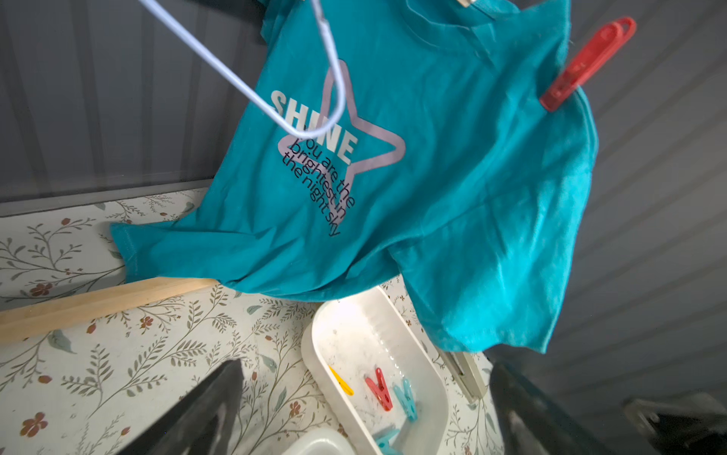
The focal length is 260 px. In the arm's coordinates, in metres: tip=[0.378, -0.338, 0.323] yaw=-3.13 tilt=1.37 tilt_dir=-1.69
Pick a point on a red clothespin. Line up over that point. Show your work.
Red clothespin: at (585, 65)
Where the gripper would land: below the image
Offset right in the image ≈ 0.093 m
Offset up in the image ≈ 0.150 m
Image right, in the arm's axes = (cos(yaw), sin(yaw)) = (cos(-3.13), sin(-3.13)) = (-1.000, -0.012)
Image up, in the arm's axes = (-sin(yaw), cos(yaw)) = (0.012, -1.000)
Move = offset right × image right + offset up × image up = 0.093 × (-1.000, -0.012) + 0.150 × (0.012, -1.000) = (-0.091, -0.151) m
New position = tip + move = (0.378, -0.338) + (-0.091, -0.151) = (0.287, -0.489) m
Length of the move = √((-0.091)² + (-0.151)²) = 0.176 m
Lined up to begin with (within 0.02 m)? 0.176 ≥ 0.02, so no
